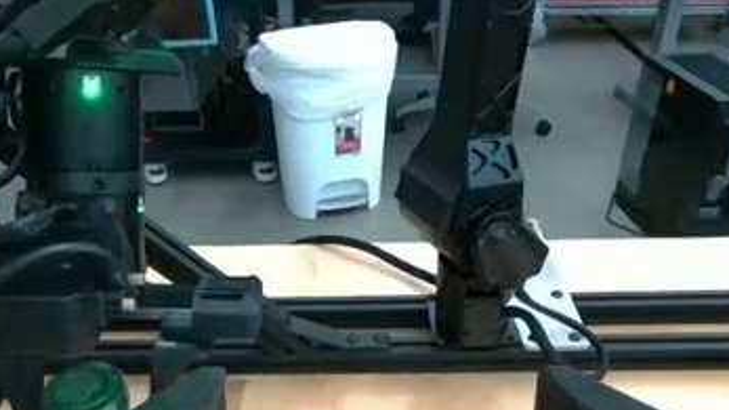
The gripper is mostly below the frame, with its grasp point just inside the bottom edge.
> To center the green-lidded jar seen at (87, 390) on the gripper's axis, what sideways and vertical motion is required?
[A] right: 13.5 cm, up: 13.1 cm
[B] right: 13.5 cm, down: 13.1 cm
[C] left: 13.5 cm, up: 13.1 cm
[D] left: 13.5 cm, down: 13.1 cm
D
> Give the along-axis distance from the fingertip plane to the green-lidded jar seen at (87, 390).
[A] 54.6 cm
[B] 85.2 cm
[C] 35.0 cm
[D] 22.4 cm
D
